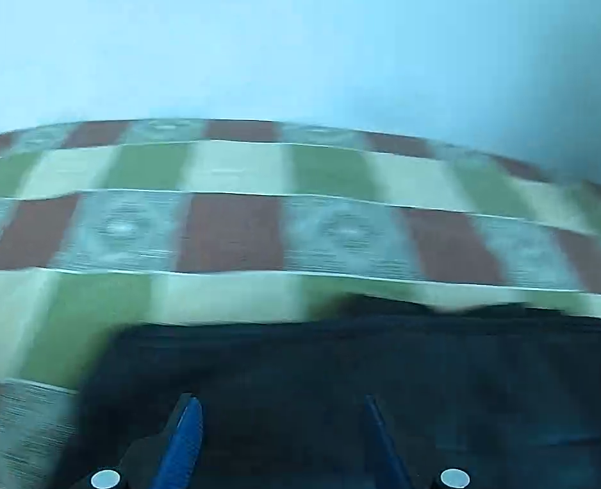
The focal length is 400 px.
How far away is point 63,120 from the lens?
54.3cm

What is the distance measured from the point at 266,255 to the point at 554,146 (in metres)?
0.558

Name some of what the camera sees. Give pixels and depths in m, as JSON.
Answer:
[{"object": "pale blue wall", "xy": [282, 20], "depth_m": 0.491}, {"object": "checked bed cover", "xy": [39, 302], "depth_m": 0.267}]

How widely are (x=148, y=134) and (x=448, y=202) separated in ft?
1.239

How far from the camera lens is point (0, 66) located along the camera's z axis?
48.7 centimetres

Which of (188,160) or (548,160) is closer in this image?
(188,160)

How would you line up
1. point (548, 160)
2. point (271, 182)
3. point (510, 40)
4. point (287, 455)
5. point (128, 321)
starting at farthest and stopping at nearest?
1. point (548, 160)
2. point (510, 40)
3. point (271, 182)
4. point (128, 321)
5. point (287, 455)

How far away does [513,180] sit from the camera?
0.480 m

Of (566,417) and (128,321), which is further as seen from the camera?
(128,321)

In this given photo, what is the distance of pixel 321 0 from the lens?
18.79 inches

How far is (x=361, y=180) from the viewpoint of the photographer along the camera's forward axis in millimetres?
423

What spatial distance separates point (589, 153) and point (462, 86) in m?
0.291

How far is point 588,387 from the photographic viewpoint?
21.8 cm

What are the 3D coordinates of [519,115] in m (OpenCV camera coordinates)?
(0.350, -0.220, 0.548)

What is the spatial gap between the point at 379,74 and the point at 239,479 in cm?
53.0

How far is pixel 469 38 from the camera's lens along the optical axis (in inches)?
19.50

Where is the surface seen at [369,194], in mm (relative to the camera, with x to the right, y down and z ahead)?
(71, -53, 404)

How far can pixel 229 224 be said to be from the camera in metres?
0.351
